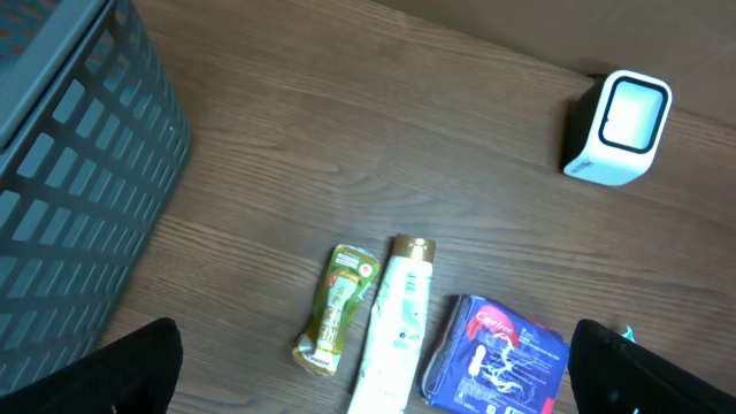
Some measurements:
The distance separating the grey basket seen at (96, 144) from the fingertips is 0.264 meters.
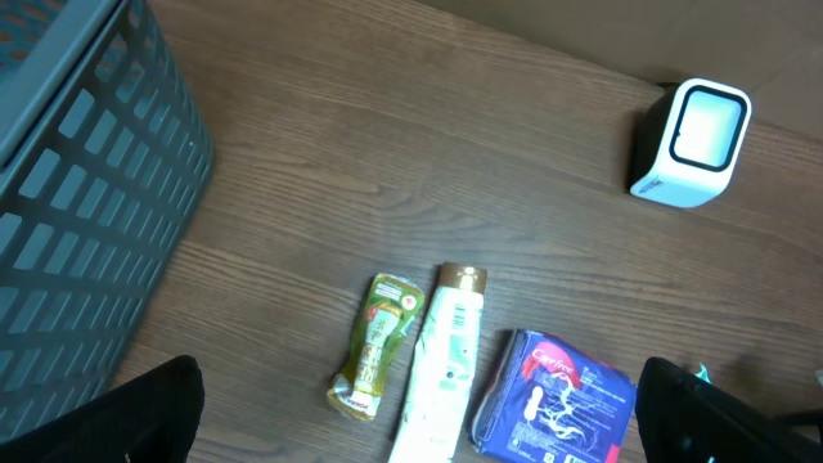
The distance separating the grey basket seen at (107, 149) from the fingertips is 0.260 meters.
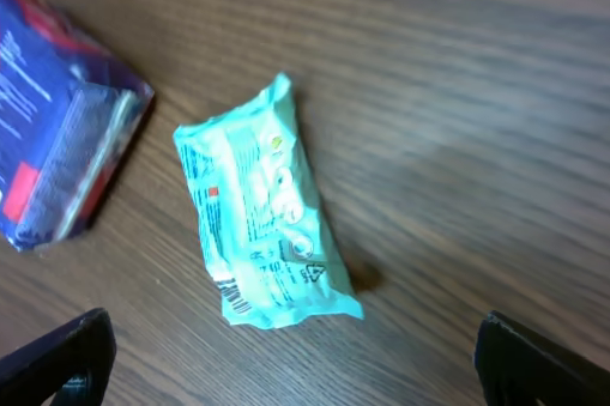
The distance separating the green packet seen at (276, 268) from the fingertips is 0.095 meters.
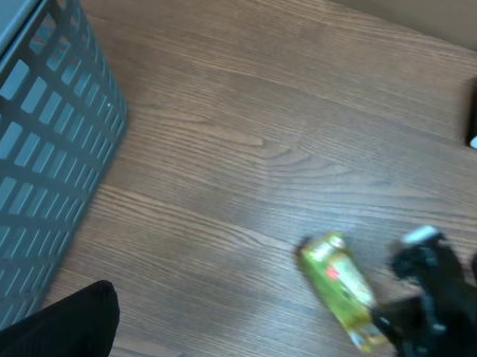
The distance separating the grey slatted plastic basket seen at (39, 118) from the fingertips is 0.261 meters.
